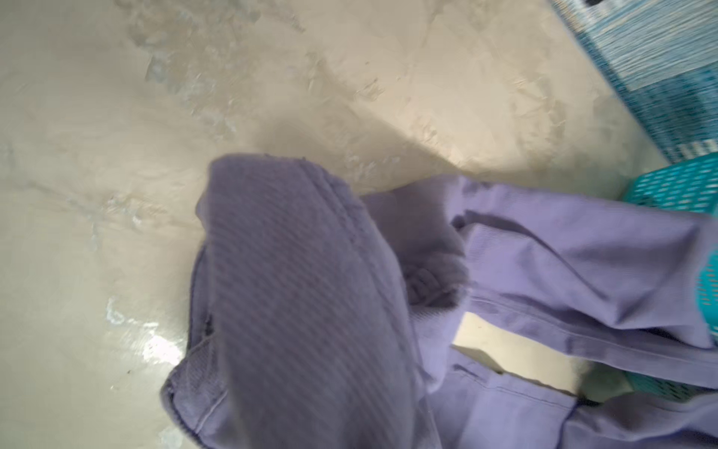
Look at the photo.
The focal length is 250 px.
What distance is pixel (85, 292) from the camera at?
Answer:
0.170 meters
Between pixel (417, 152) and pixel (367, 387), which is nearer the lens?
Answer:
Pixel (367, 387)
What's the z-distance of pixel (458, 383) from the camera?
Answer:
0.265 meters
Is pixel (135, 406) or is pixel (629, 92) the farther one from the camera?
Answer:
Pixel (629, 92)
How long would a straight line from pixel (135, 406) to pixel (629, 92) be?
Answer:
0.702 meters
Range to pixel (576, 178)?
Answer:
0.339 meters
